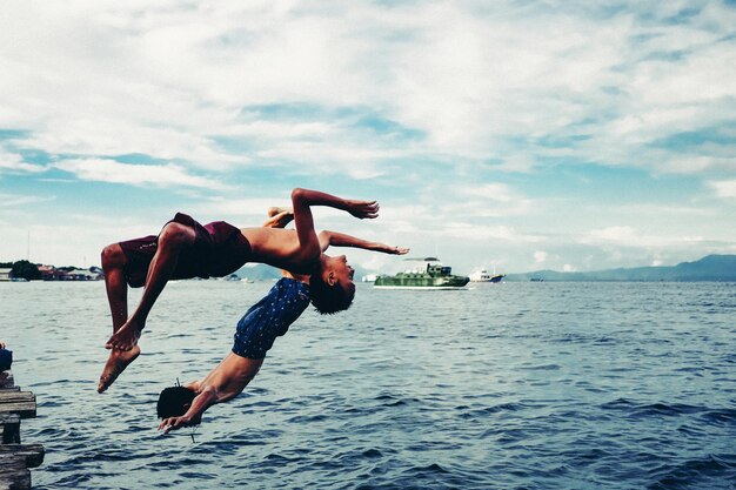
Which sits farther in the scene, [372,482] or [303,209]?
[372,482]

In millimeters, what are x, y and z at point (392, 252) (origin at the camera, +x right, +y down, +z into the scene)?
(222, 65, 5906)

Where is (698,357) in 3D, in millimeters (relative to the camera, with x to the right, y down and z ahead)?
(23283, 7940, 45188)

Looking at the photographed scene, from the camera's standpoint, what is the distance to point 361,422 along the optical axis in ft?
82.2

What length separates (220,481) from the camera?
58.2ft

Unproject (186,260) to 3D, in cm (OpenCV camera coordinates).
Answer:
(-125, 11, 442)

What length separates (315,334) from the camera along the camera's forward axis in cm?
6938

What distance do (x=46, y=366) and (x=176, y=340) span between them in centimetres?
1873

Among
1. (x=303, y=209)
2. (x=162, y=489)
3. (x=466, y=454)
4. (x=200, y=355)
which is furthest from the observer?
(x=200, y=355)

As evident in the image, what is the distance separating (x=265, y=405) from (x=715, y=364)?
30.0 meters

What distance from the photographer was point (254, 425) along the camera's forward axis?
79.7 feet

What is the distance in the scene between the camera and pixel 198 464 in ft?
63.6

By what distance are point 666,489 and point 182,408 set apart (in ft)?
54.3

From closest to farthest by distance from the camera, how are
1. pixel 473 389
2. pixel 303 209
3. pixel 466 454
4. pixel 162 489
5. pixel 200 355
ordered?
pixel 303 209
pixel 162 489
pixel 466 454
pixel 473 389
pixel 200 355

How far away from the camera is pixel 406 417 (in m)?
25.9

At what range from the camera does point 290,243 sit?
4559 mm

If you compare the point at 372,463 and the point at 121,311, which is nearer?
the point at 121,311

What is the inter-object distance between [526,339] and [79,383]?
4008 centimetres

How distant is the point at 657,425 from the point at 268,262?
2395cm

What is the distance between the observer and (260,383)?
3462 centimetres

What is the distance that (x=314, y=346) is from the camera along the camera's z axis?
5550 cm

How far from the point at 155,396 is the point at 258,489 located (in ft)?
48.4

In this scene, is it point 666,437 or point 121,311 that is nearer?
point 121,311
